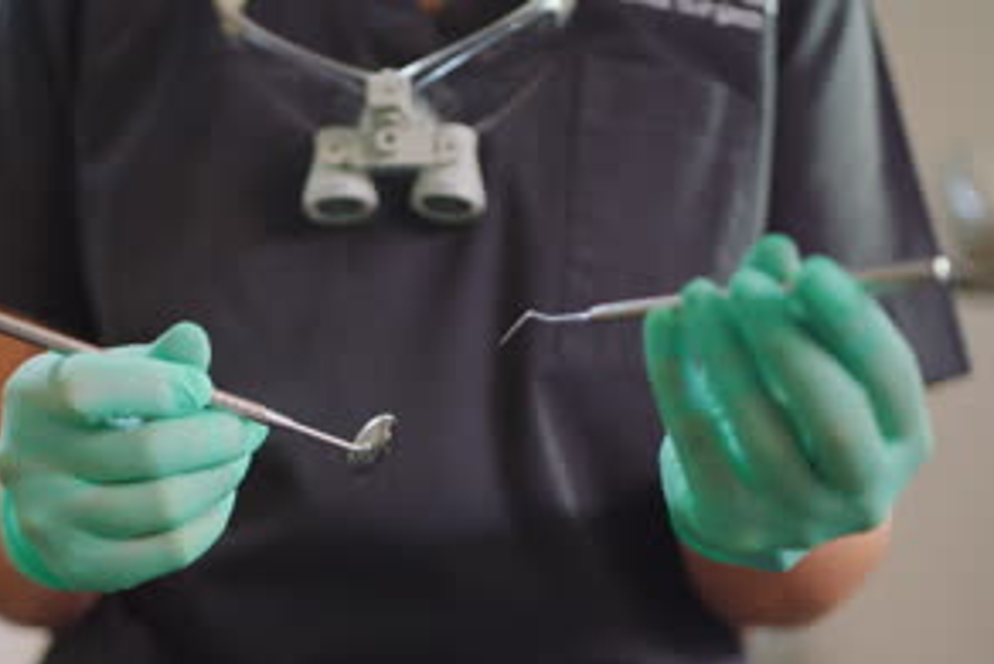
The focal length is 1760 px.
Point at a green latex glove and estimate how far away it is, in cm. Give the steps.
Location: (784, 410)
Opposite edges: (781, 570), (788, 240)
Size in pixels = sqrt((788 - 781)^2 + (570 - 240)^2) = 330 px
Physical size: about 11.0 cm
Distance from the camera = focal length * physical size / size in pixels = 1760 * 11.0 / 330 = 58.7 cm
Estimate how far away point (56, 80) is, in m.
0.886
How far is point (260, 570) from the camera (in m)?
0.773
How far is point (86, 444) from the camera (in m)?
0.657
